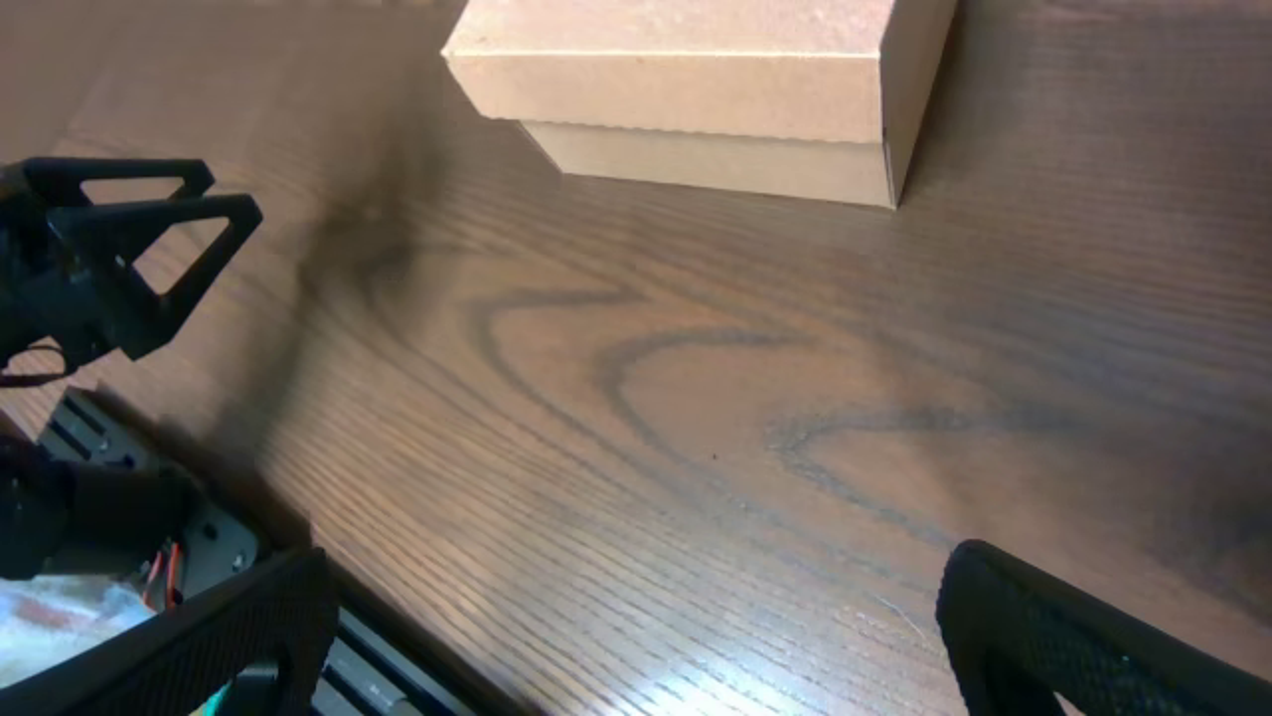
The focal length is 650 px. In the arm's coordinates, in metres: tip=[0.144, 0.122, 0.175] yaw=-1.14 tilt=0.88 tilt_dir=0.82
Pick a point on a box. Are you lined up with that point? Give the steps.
Box: at (748, 96)
Spot straight below the gripper: (829, 598)
Gap right in the picture ≈ 0.001 m
Gap up in the picture ≈ 0.175 m
Picture right, in the arm's axes = (cos(yaw), sin(yaw)) = (cos(-1.14), sin(-1.14)) = (0.418, -0.909)
Picture up, in the arm's axes = (-sin(yaw), cos(yaw)) = (0.909, 0.418)
Move = gap right × picture right + gap up × picture up = 0.001 × (0.418, -0.909) + 0.175 × (0.909, 0.418) = (0.159, 0.072) m
New position = tip + move = (0.144, 0.122) + (0.159, 0.072) = (0.303, 0.194) m
Distance to move = √(0.159² + 0.072²) = 0.175 m
Lined up (within 0.02 m)? 0.175 ≥ 0.02, so no
